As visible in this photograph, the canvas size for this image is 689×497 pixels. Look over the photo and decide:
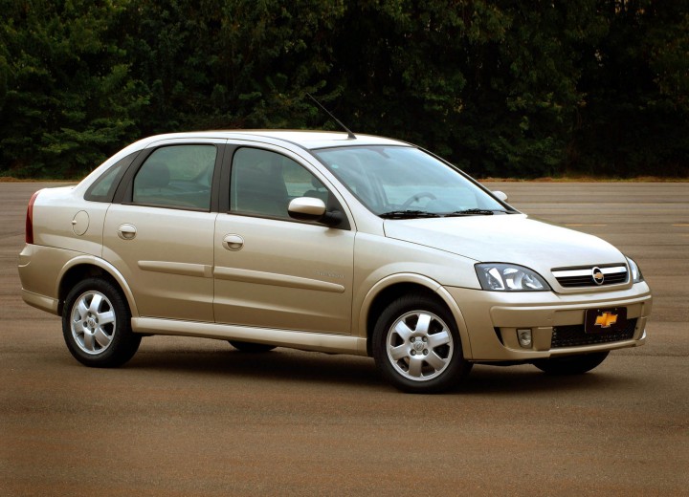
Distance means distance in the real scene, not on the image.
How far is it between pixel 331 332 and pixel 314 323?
0.48 feet

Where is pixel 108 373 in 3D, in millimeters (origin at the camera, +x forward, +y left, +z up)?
(18951, 1622, -859)

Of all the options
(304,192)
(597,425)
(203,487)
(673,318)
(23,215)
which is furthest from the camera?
(23,215)

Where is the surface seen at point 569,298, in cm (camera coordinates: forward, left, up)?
(1654, -135, -30)

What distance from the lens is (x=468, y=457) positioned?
43.5 ft

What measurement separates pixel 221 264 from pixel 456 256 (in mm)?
2271

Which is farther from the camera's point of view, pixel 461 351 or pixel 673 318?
pixel 673 318

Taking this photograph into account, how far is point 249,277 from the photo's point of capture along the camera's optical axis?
18001 millimetres

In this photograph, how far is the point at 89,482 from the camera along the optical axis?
12.3 metres

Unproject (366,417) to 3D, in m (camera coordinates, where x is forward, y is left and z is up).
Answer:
(15.38, -0.12, -0.94)

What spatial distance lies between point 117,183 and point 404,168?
84.9 inches

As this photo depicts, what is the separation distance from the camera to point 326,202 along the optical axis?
1781cm

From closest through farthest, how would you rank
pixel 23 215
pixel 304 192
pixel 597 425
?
1. pixel 597 425
2. pixel 304 192
3. pixel 23 215

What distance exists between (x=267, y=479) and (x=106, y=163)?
816cm

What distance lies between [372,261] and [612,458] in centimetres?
415

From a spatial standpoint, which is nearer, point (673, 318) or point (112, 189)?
point (112, 189)

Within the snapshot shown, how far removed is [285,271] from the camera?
1769 cm

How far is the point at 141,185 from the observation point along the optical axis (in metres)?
19.6

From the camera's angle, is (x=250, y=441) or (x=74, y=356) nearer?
(x=250, y=441)

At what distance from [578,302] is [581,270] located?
29 cm

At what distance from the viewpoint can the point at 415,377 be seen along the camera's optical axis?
16.8 metres

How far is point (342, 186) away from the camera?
58.2ft

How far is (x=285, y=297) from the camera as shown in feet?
58.2
